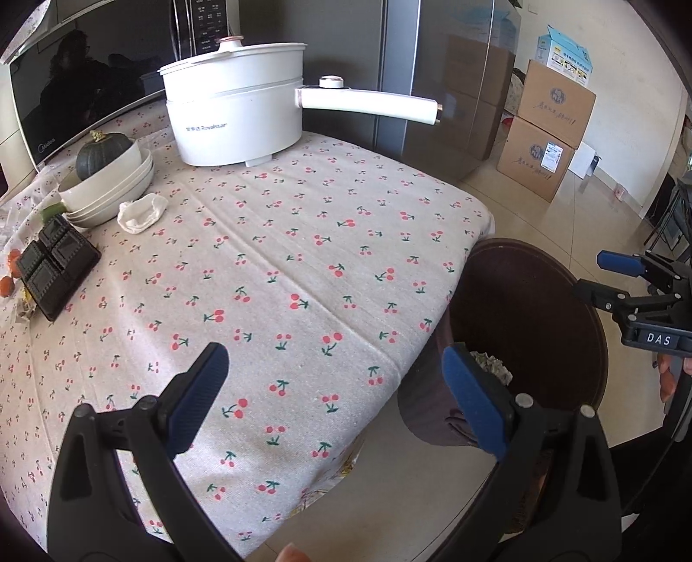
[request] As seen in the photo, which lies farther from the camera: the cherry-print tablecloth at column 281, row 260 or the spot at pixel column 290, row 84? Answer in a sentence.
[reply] From the camera's viewpoint, the farther of the cherry-print tablecloth at column 281, row 260 and the spot at pixel column 290, row 84 is the spot at pixel column 290, row 84.
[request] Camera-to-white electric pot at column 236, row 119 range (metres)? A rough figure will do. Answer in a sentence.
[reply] Along the camera's viewing axis, the white electric pot at column 236, row 119 is 0.29 m out.
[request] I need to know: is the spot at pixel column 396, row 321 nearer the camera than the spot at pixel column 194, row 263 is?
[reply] yes
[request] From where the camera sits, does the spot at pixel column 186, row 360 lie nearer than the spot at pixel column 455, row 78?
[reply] yes
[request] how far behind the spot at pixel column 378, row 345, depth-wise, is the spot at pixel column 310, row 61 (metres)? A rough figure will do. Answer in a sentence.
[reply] The camera's distance to the spot at pixel column 310, row 61 is greater than its distance to the spot at pixel column 378, row 345 by 0.29 m.
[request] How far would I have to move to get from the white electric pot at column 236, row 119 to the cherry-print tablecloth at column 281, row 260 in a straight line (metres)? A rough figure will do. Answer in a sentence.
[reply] Measured in 3D, the distance from the white electric pot at column 236, row 119 to the cherry-print tablecloth at column 281, row 260 is 0.21 m.
